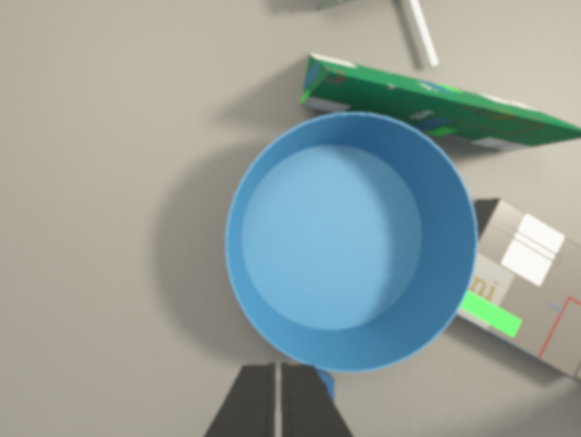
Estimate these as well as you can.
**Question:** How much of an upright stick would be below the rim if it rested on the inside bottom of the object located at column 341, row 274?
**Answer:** 5.2 cm

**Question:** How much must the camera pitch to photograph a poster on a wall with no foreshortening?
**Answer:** 81°

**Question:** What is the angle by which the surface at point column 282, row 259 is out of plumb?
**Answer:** 90°

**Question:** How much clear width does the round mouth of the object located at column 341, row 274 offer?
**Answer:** 14.7 cm

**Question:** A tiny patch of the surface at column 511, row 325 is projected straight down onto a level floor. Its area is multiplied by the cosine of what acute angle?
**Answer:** 0°

